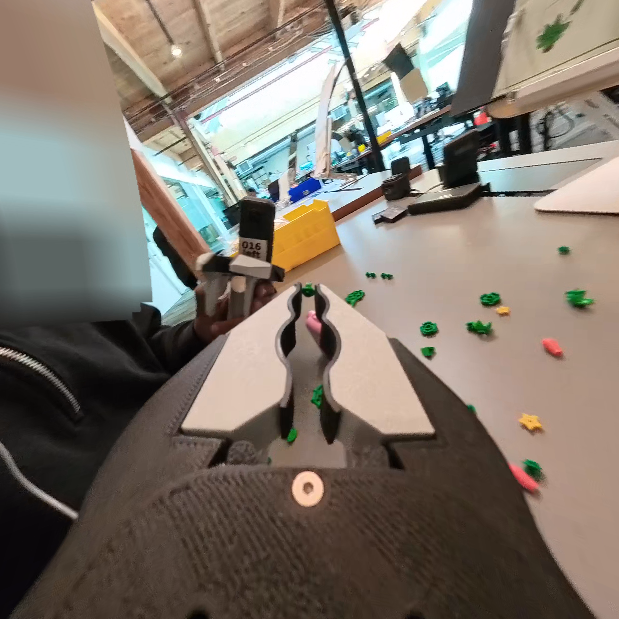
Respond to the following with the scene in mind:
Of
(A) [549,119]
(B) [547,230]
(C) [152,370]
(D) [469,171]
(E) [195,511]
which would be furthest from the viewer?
(A) [549,119]

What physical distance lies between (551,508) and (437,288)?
0.221 metres

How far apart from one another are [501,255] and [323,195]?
1268 mm

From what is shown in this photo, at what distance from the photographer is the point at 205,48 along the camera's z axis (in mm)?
4496

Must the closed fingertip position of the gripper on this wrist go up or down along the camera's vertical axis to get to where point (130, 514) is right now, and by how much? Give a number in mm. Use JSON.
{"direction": "down", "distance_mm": 53}

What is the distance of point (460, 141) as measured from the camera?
54.1 cm

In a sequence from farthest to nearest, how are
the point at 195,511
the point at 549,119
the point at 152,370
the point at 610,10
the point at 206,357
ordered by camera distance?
the point at 549,119 > the point at 152,370 > the point at 610,10 > the point at 206,357 > the point at 195,511

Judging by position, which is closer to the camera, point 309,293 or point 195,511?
point 195,511

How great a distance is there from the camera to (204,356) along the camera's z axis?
0.281 feet

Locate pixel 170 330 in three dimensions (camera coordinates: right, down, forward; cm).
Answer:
(-21.0, 3.2, 39.1)

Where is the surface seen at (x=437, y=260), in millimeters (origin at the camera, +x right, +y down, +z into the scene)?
(176, -68, 357)

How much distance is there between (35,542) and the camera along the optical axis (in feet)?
0.527

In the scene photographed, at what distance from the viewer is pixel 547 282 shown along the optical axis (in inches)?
9.26

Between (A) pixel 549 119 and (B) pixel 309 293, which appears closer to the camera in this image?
(B) pixel 309 293

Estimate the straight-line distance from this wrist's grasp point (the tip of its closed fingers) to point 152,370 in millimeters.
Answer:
327

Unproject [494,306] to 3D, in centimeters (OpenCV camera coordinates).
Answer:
(17.2, -0.3, 24.2)

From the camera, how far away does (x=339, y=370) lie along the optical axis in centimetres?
8.1

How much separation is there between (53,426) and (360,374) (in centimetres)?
26.2

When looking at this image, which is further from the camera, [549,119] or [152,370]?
[549,119]

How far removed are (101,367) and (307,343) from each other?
0.225 m

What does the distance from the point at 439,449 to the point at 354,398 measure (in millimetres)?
23

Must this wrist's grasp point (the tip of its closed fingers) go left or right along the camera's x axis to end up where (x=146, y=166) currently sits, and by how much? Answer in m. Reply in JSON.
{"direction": "left", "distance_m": 1.064}

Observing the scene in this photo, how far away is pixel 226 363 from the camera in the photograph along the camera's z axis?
8.3cm

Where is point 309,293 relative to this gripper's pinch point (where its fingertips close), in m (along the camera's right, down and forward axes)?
(0.000, 0.004, 0.027)

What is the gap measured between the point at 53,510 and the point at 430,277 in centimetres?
40.1

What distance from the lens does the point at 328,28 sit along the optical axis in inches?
195.58

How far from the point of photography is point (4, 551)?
0.150 m
